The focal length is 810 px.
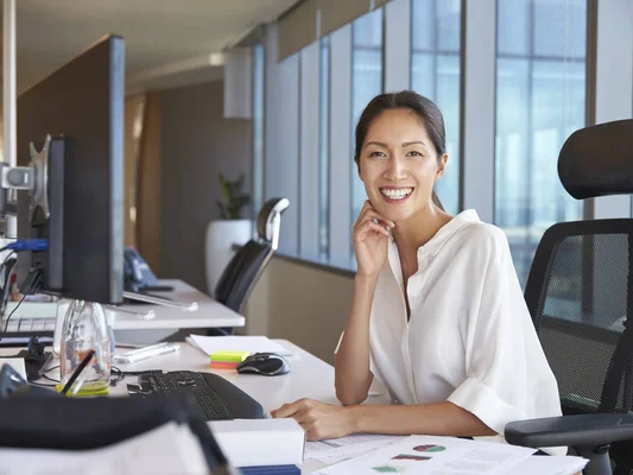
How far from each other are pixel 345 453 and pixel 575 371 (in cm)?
69

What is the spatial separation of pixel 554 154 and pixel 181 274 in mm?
8645

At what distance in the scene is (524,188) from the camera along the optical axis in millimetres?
3559

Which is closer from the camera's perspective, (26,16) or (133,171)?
(26,16)

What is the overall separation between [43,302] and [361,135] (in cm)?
174

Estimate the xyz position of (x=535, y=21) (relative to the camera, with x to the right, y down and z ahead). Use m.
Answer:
(0.92, -0.91, 3.44)

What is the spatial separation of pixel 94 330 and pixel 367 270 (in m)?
0.60

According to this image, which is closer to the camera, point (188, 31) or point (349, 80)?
point (349, 80)

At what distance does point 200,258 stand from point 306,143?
174 inches

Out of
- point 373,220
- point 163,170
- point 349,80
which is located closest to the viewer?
point 373,220

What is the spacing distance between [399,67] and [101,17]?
3.99 metres

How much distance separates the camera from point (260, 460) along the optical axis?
44.8 inches

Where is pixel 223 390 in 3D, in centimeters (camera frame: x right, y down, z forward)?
(-19, 31, 164)

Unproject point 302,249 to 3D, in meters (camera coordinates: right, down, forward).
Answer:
(-0.13, 0.11, 7.23)

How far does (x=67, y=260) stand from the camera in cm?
123

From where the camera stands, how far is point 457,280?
1613 mm

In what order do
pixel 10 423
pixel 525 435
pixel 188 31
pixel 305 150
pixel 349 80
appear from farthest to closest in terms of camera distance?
pixel 188 31 > pixel 305 150 > pixel 349 80 > pixel 525 435 > pixel 10 423

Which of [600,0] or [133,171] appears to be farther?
[133,171]

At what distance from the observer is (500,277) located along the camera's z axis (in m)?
1.56

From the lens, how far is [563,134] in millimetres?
3211

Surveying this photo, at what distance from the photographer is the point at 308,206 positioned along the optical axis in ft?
23.3

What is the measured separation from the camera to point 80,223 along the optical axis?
119cm

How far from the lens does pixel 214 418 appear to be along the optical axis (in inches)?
55.0
